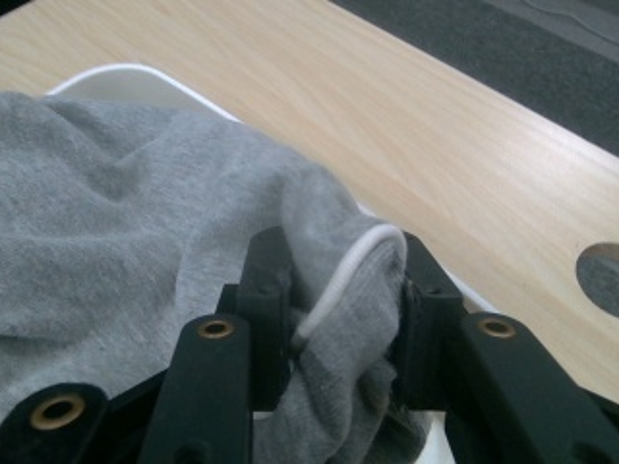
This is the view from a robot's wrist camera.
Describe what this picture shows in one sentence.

A black gripper is holding a bunched-up piece of grey cloth with a white cord, over a white container on a light wooden table.

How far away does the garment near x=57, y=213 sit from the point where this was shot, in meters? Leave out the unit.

0.113

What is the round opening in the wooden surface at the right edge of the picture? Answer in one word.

Hole

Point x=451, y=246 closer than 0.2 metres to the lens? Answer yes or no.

no

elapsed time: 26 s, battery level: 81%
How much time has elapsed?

26 seconds have elapsed.

